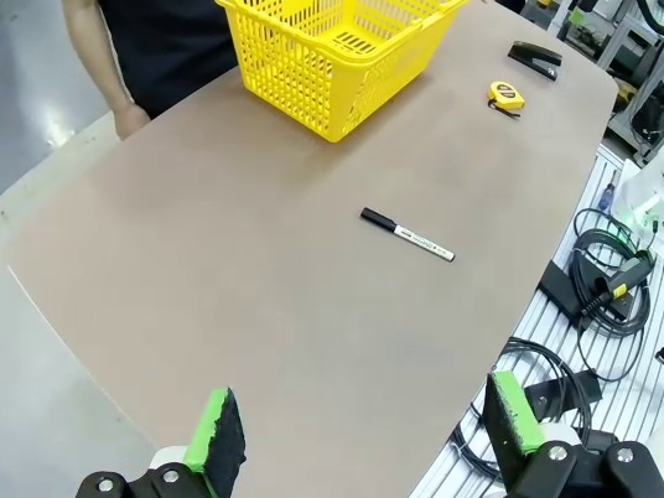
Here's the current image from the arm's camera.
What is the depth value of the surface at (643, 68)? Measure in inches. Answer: 83.2 inches, roughly.
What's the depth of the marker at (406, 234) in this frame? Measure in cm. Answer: Estimated at 58.7 centimetres.
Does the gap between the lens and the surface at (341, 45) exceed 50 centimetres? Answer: yes
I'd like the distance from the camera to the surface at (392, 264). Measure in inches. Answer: Depth: 22.4 inches.
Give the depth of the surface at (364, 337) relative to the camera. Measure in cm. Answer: The camera is 51.6 centimetres from the surface at (364, 337).
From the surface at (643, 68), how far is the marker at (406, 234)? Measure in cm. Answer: About 259.4 centimetres.
